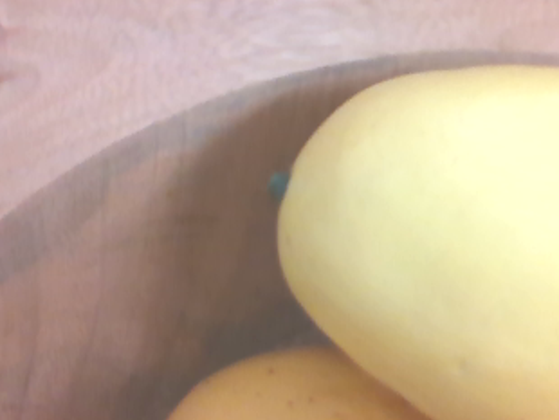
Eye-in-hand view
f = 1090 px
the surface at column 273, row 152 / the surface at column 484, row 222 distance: 2 in
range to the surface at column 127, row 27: 7 in
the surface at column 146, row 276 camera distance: 8 in
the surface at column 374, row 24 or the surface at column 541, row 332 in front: The surface at column 541, row 332
